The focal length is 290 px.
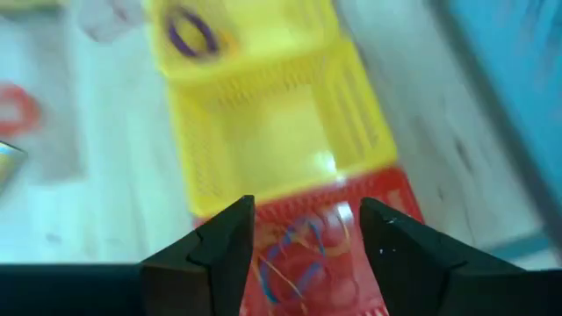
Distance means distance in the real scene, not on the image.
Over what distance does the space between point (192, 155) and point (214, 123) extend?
6.3cm

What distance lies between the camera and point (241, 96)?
0.864 ft

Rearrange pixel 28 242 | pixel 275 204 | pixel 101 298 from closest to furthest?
pixel 101 298 → pixel 275 204 → pixel 28 242

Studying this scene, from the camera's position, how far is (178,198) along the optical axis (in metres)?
0.257

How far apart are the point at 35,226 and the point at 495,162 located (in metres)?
0.422

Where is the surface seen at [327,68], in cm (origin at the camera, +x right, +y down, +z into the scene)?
(4.2, -8.0, 25.1)

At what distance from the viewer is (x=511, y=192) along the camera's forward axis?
0.838ft

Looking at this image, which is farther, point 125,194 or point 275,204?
point 125,194

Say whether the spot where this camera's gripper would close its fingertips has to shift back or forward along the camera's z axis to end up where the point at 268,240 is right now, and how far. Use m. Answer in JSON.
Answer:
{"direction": "forward", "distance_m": 0.129}

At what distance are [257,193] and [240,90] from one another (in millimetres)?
93

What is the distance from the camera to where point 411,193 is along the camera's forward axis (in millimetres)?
200

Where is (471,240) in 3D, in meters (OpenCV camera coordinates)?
(0.166, 0.070, 0.245)

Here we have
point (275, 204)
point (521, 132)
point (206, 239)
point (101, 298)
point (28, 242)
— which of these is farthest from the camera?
point (521, 132)

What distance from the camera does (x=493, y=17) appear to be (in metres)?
0.303

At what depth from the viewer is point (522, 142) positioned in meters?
0.267

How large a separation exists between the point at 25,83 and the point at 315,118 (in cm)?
29.6

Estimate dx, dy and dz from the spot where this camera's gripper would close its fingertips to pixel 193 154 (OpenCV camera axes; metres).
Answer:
(-0.076, -0.022, 0.105)

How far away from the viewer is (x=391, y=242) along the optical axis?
81 millimetres

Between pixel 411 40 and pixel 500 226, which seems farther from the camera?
pixel 411 40

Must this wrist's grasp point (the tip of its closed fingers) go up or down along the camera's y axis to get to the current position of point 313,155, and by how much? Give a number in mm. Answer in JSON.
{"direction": "up", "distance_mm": 22}

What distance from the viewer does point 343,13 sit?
0.306m

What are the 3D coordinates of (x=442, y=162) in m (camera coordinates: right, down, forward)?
(0.150, 0.003, 0.263)

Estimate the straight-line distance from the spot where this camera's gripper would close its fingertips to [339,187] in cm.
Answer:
10.0

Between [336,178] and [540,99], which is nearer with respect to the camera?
[336,178]

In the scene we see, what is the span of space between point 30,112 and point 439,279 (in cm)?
36.4

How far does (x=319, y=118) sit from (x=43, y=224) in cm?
26.7

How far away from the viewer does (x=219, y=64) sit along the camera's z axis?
22.5 cm
